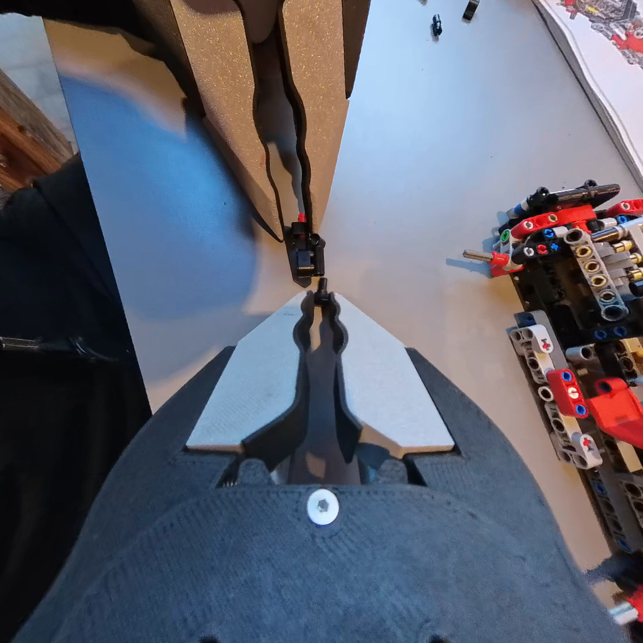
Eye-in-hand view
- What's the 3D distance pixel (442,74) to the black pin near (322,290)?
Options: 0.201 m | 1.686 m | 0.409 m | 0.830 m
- 0.201 m
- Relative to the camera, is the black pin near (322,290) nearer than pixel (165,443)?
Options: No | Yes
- No
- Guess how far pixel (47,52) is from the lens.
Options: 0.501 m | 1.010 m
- 1.010 m
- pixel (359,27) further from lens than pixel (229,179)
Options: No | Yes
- No
